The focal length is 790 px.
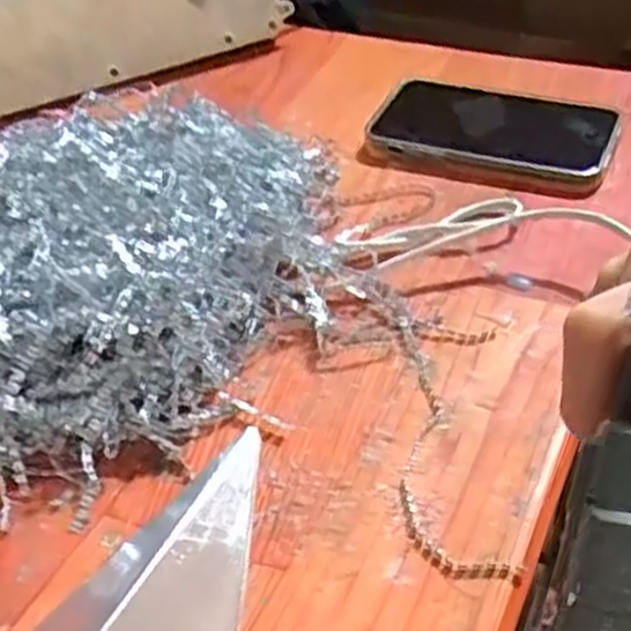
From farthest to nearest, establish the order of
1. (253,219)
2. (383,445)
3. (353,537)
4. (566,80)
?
(566,80) → (253,219) → (383,445) → (353,537)

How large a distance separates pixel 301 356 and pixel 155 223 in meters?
0.09

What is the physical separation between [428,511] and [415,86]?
34.9cm

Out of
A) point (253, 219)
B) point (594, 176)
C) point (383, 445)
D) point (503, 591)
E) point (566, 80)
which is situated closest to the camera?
point (503, 591)

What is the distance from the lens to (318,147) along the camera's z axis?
0.51 metres

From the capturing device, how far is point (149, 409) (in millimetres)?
364

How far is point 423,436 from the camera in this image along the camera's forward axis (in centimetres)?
34.8

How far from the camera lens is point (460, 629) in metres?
0.28

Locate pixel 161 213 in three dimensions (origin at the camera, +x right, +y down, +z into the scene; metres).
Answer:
(-0.069, -0.045, 0.401)

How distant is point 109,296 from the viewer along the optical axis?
1.200ft

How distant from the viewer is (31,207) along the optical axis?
0.41m

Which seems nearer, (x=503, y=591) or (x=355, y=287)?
(x=503, y=591)

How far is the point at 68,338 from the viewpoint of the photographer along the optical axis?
0.36 meters

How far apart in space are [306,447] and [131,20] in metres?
0.40

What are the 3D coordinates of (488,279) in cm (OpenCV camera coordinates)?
(9.2, -1.9, 41.9)

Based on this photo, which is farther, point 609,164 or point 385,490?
point 609,164

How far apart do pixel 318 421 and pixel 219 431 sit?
0.05 metres

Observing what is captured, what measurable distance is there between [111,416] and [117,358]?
0.03 m

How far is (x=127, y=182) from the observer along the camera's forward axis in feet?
1.34

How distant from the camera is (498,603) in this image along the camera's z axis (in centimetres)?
28.3

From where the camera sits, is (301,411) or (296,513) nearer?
(296,513)

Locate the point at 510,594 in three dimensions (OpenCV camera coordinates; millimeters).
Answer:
(73, 106, 284)

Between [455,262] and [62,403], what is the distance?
20.6 cm
